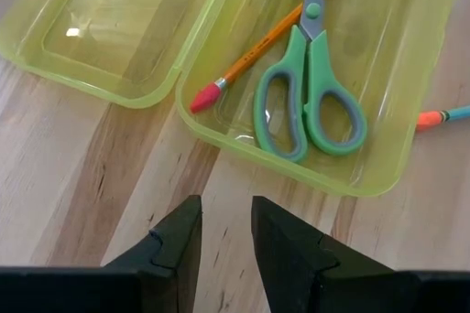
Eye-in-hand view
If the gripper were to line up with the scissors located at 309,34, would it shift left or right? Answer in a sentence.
The scissors located at 309,34 lie to the gripper's right.
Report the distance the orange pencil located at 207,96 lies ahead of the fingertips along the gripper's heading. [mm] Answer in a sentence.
Moving straight along its axis, the tool tip reaches the level of the orange pencil located at 207,96 after 114 millimetres.
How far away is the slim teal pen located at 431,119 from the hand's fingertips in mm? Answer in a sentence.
The gap from the gripper tips to the slim teal pen located at 431,119 is around 178 millimetres.
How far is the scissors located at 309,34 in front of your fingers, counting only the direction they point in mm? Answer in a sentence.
Along the tool axis, the scissors located at 309,34 sit beyond the tool tip by 136 millimetres.
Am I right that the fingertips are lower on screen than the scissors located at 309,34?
Yes.
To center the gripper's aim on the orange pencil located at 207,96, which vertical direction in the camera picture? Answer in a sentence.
From the wrist cam's viewpoint, getting the tool on the orange pencil located at 207,96 means going up.
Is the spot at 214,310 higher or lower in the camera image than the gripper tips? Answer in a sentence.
In the camera image, the spot at 214,310 appears lower than the gripper tips.
